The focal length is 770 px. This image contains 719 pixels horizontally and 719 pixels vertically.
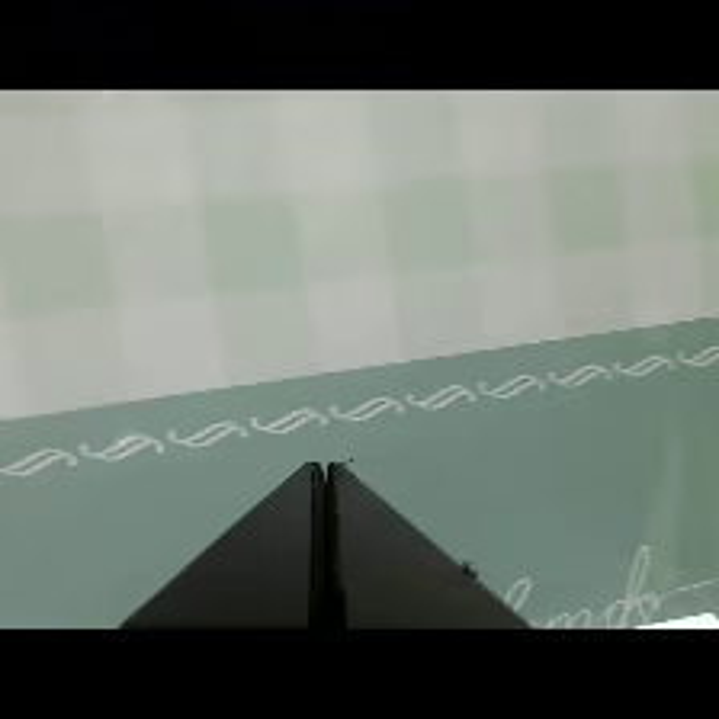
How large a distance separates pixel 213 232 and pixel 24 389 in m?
0.099

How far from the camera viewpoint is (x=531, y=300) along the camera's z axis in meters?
0.356

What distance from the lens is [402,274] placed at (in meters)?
0.341

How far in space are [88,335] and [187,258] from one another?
5.1 centimetres

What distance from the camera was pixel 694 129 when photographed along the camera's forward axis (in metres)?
0.374

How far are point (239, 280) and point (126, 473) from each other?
9.2 centimetres

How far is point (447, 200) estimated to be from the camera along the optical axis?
345 millimetres

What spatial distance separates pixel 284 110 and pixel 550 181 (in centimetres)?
12.7

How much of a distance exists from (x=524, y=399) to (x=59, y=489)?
0.680 ft

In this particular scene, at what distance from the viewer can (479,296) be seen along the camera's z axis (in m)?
0.350

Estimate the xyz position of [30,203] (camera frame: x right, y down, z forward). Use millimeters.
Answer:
(-119, -66, 302)

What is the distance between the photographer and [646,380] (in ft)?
1.222

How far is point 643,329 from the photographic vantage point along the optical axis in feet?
1.217

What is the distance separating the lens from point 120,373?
31.4 cm

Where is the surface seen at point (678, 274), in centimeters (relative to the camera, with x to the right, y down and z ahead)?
(16.7, -4.7, 37.4)

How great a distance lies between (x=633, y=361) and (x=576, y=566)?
102 millimetres

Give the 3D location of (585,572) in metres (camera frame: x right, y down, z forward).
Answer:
(0.120, 0.096, 0.369)

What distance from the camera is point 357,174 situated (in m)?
0.334
